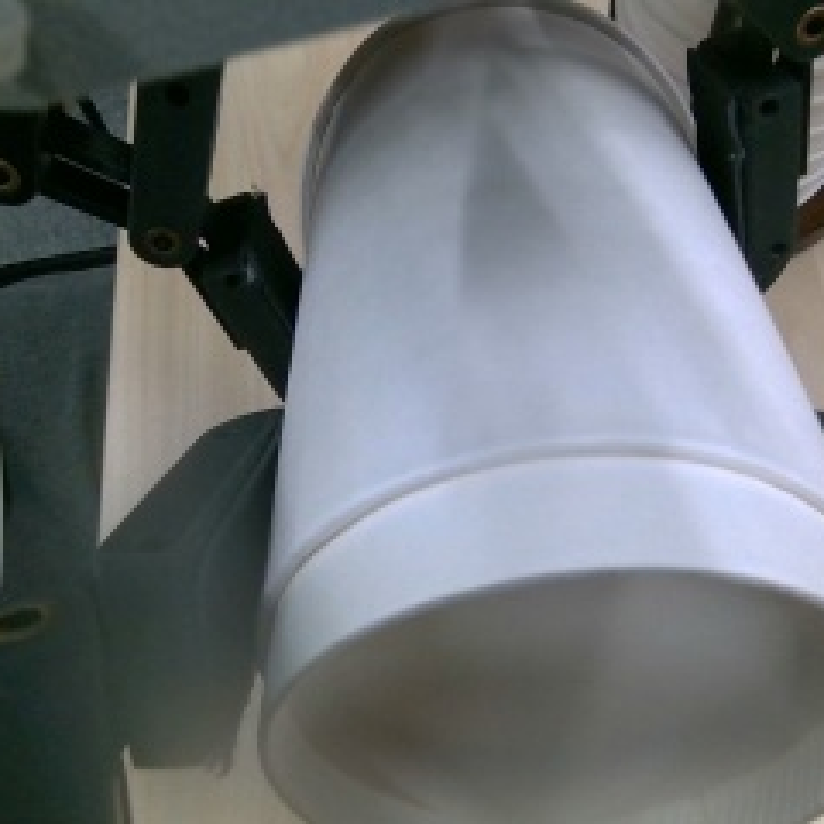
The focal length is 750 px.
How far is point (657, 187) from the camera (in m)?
0.09
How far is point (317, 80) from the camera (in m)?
0.32
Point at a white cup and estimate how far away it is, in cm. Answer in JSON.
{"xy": [578, 633], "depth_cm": 6.7}
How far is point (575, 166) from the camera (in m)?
0.09
